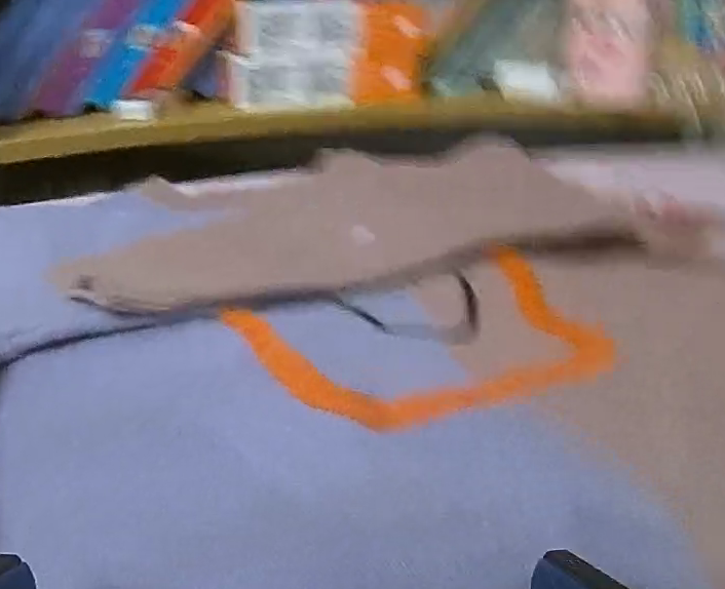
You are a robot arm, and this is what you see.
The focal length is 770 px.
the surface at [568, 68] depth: 655mm
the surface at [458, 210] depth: 398mm
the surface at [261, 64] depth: 542mm
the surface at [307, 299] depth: 316mm
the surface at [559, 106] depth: 630mm
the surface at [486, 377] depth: 269mm
